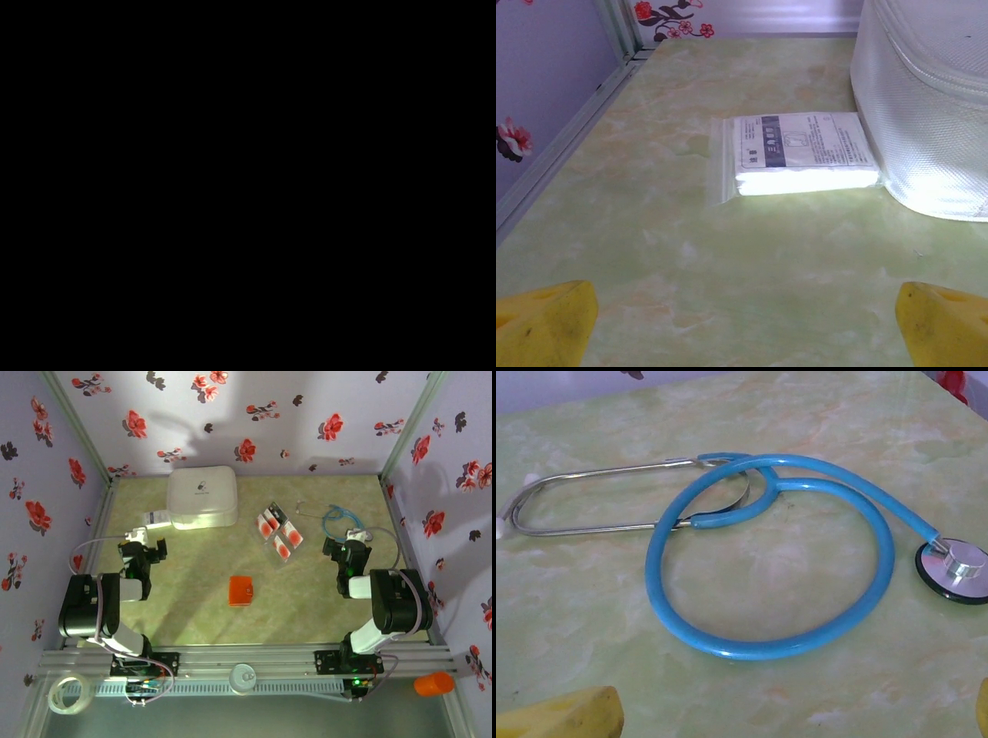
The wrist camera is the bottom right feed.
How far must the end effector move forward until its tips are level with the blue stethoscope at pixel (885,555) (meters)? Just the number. 0.111
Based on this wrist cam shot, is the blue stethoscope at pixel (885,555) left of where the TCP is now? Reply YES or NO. NO
